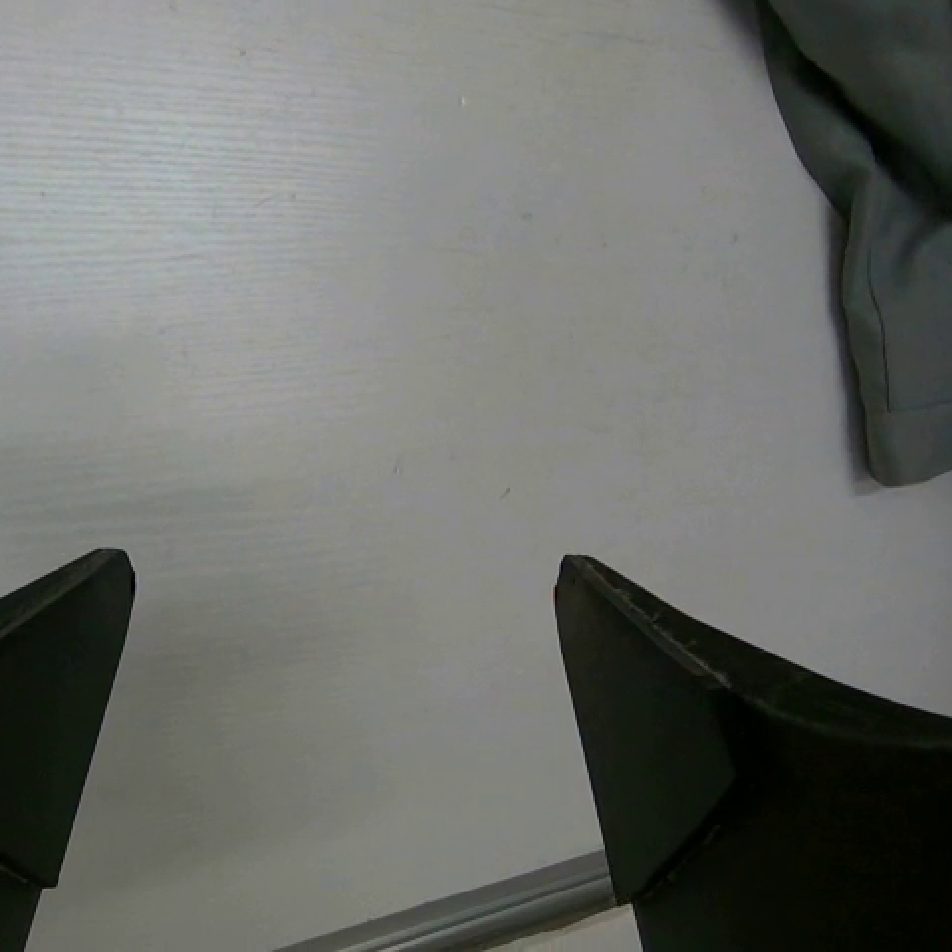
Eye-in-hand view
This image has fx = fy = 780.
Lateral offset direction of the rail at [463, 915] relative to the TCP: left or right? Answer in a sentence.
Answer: To center on the rail at [463, 915], the arm must translate right.
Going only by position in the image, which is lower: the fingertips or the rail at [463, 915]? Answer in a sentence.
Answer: The rail at [463, 915] is lower in the image.
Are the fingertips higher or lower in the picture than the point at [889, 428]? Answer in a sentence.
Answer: In the picture, the fingertips appear lower than the point at [889, 428].
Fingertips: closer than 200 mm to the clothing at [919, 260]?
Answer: nope
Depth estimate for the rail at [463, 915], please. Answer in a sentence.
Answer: The rail at [463, 915] appears at a camera distance of 360 mm.
